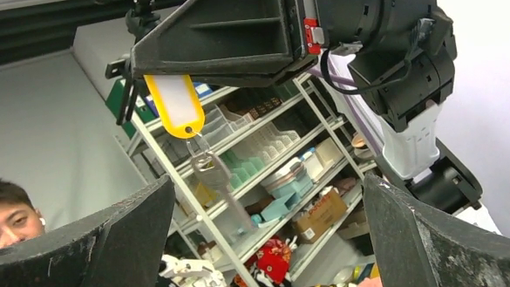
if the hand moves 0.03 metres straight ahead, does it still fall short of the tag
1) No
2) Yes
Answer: 2
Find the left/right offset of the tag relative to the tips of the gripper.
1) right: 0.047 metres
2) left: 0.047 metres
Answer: 2
